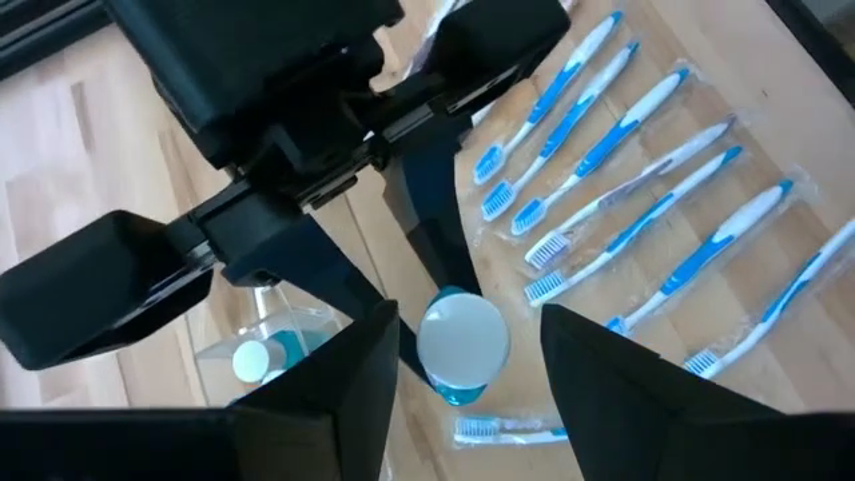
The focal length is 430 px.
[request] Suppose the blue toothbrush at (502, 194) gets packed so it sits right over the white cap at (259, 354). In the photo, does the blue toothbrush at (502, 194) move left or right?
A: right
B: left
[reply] B
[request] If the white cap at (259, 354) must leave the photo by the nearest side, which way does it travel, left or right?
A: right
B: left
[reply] B
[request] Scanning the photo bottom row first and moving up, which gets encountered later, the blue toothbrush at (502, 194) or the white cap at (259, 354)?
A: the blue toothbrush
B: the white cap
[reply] A
